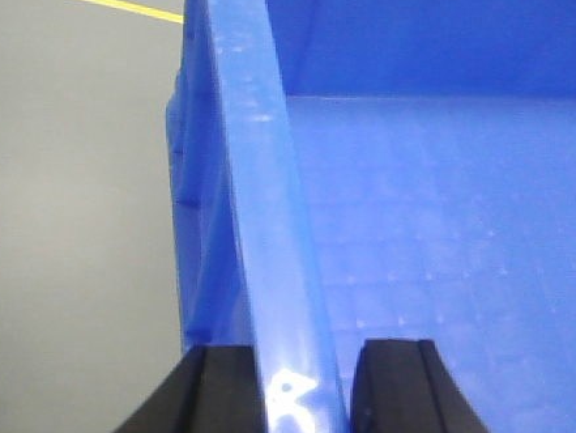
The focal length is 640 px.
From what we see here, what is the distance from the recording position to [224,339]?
240 mm

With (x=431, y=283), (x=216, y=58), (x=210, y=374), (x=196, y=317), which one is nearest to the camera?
(x=210, y=374)

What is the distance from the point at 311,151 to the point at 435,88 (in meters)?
0.081

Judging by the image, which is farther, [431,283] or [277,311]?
[431,283]

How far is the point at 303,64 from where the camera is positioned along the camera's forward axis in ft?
1.141

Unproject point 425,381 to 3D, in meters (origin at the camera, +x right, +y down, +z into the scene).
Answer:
(0.021, 0.025, 0.098)

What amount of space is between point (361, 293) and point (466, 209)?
0.080 m

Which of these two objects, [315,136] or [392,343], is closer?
[392,343]

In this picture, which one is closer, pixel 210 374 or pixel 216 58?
pixel 210 374

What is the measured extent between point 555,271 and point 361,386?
0.863ft

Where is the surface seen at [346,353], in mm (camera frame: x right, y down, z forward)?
(28, 66, 313)

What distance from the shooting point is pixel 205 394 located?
0.099m

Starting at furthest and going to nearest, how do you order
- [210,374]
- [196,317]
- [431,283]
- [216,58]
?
[431,283]
[196,317]
[216,58]
[210,374]

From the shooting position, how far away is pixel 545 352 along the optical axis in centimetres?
31.5

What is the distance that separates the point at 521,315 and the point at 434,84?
5.36 inches

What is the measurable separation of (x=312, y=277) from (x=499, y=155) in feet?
0.928

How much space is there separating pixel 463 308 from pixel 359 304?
51mm

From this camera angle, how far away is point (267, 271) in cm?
10.7

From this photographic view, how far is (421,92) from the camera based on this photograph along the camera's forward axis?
0.366 meters

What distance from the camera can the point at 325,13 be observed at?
32.2cm

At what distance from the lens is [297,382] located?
106 mm

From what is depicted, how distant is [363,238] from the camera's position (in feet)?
1.101

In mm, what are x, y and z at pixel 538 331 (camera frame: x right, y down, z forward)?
(125, 57, 322)
